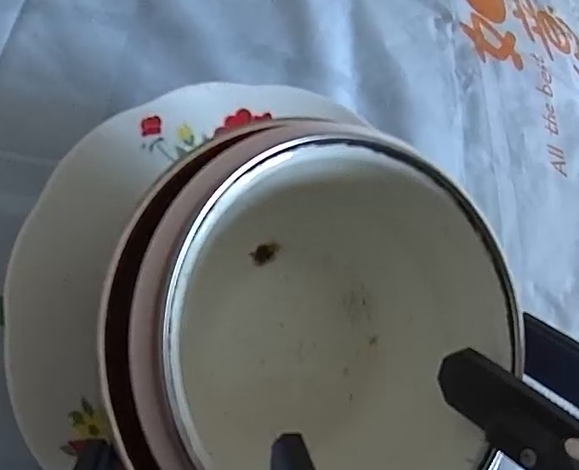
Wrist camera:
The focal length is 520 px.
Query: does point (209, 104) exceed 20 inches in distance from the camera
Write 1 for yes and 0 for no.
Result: 0
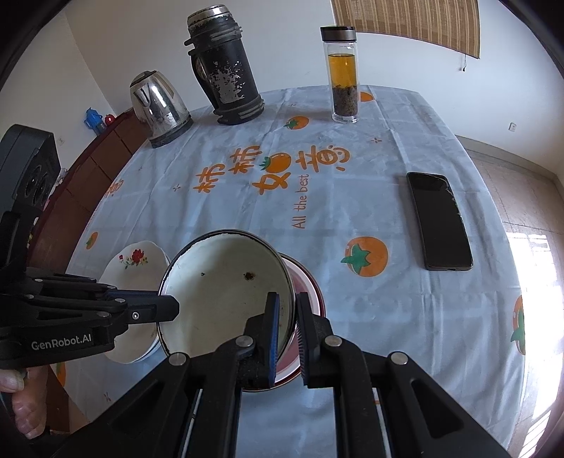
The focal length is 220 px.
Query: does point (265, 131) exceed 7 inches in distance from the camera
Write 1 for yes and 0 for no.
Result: 1
